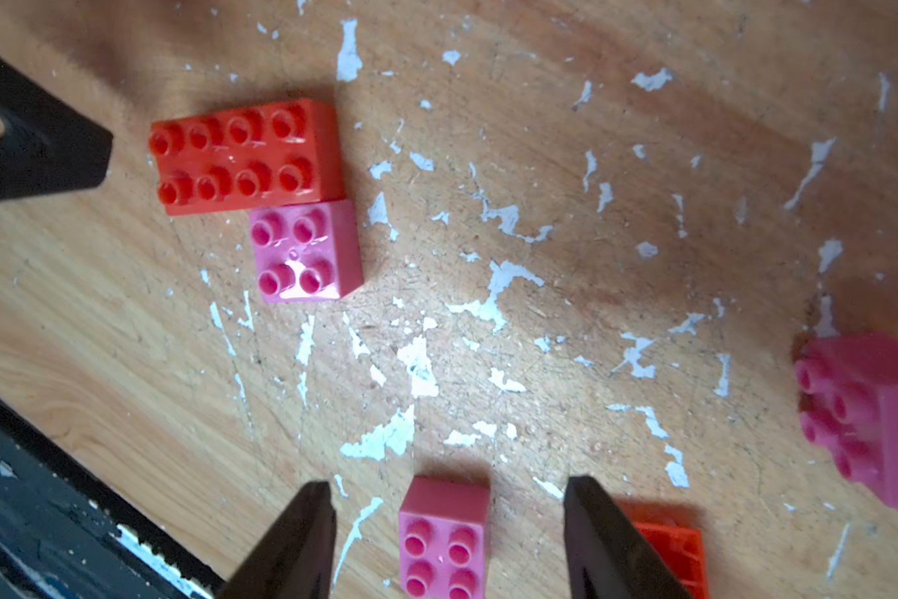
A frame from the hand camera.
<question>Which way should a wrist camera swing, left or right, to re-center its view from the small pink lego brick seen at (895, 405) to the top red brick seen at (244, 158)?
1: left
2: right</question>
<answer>1</answer>
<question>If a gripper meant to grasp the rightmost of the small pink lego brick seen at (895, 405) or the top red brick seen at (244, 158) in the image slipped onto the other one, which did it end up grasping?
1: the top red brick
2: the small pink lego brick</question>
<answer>1</answer>
